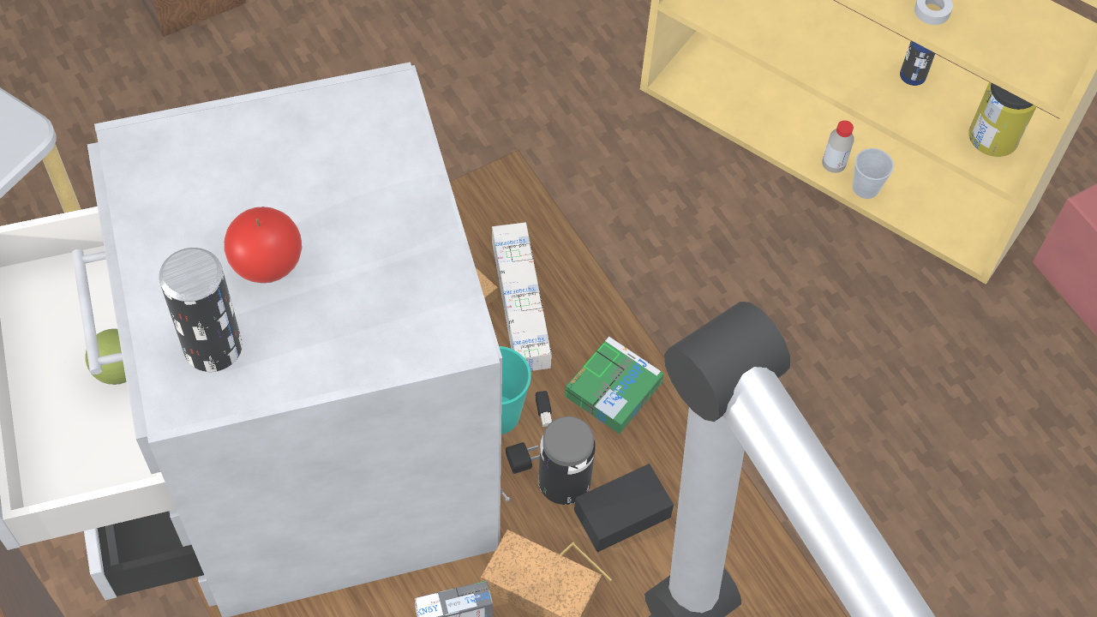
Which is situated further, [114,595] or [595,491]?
[595,491]

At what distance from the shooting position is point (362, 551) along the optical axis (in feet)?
5.750

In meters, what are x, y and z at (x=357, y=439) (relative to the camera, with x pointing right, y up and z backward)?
(-0.181, -0.124, -1.518)

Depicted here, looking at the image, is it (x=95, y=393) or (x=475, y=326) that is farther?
(x=95, y=393)

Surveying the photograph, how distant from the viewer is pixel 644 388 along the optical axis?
1.941m

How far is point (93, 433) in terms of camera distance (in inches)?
63.39

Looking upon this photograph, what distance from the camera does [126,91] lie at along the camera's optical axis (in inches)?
124.37

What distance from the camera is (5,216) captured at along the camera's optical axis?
3.002 m

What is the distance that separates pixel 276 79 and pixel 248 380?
183.4 centimetres

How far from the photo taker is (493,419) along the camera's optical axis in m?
1.562

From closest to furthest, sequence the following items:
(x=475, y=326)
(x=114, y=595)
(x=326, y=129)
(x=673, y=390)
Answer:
(x=475, y=326) → (x=326, y=129) → (x=114, y=595) → (x=673, y=390)

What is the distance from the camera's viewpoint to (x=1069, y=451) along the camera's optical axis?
2825 mm

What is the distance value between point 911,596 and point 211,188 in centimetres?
77.4

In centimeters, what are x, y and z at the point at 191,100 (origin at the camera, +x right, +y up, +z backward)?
(-70.2, 40.9, -315.2)

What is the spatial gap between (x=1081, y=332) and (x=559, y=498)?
1.459m

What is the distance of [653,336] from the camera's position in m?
2.916

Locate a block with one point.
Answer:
[623,507]

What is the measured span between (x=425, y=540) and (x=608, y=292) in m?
0.438
